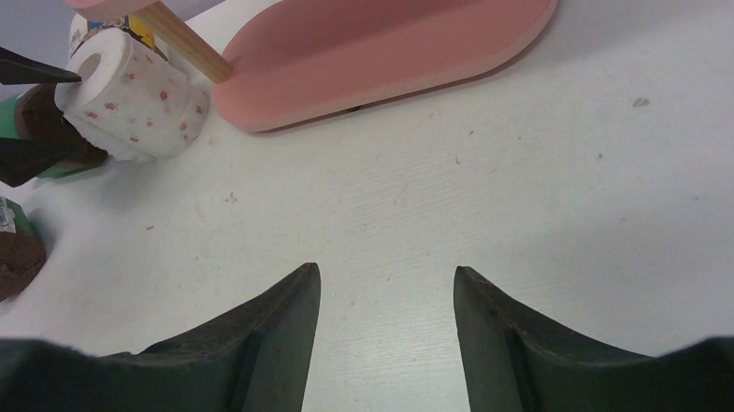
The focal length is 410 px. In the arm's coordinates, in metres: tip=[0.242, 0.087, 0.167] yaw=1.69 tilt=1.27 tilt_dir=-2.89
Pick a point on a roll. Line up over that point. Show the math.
Roll: at (133, 100)
Spot straight below the gripper: (480, 326)
Error right in the picture ≈ -0.345 m
Error up in the picture ≈ 0.251 m
Picture right, in the arm's axes = (cos(yaw), sin(yaw)) = (cos(1.69), sin(1.69)) = (-0.119, 0.993)
Picture up, in the arm's axes = (-sin(yaw), cos(yaw)) = (-0.993, -0.119)
Move = error right · picture right + error up · picture up = -0.345 · (-0.119, 0.993) + 0.251 · (-0.993, -0.119) = (-0.208, -0.372) m
Target = tip + move = (0.242, 0.087) + (-0.208, -0.372) = (0.034, -0.285) m
Distance to move = √((-0.208)² + (-0.372)²) = 0.426 m
Lined up to begin with (within 0.02 m)? 0.426 ≥ 0.02, so no
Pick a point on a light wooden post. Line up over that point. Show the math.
Light wooden post: at (172, 30)
Spot straight below the gripper: (480, 326)
Error right in the picture ≈ -0.272 m
Error up in the picture ≈ 0.301 m
Picture right, in the arm's axes = (cos(yaw), sin(yaw)) = (cos(1.69), sin(1.69)) = (-0.119, 0.993)
Picture up, in the arm's axes = (-sin(yaw), cos(yaw)) = (-0.993, -0.119)
Move = error right · picture right + error up · picture up = -0.272 · (-0.119, 0.993) + 0.301 · (-0.993, -0.119) = (-0.267, -0.306) m
Target = tip + move = (0.242, 0.087) + (-0.267, -0.306) = (-0.025, -0.219) m
Distance to move = √((-0.267)² + (-0.306)²) = 0.406 m
Lined up to begin with (within 0.02 m)? 0.406 ≥ 0.02, so no
